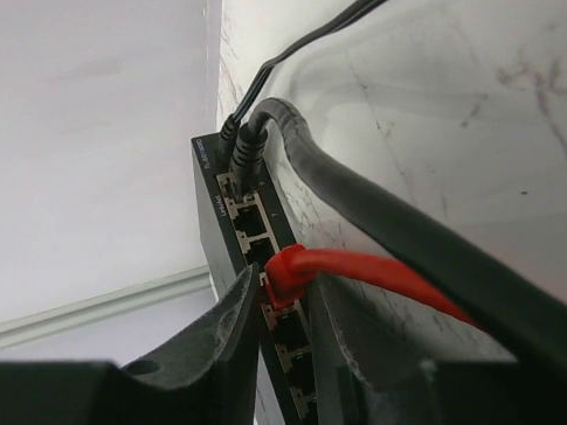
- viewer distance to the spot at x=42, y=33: 0.194 meters
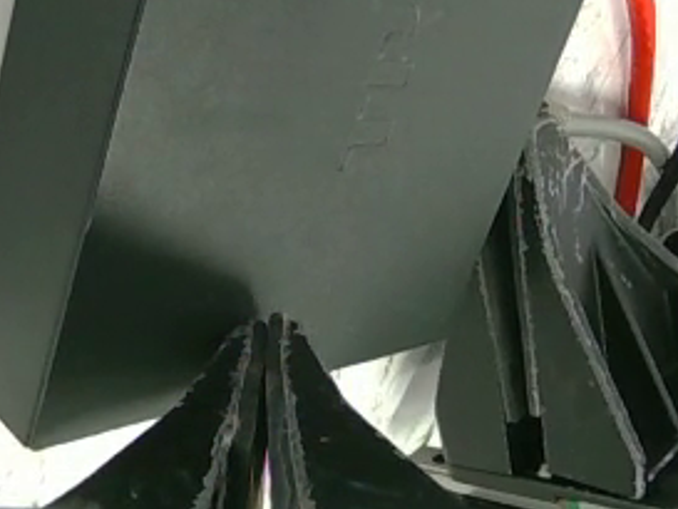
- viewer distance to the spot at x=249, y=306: 0.144 meters
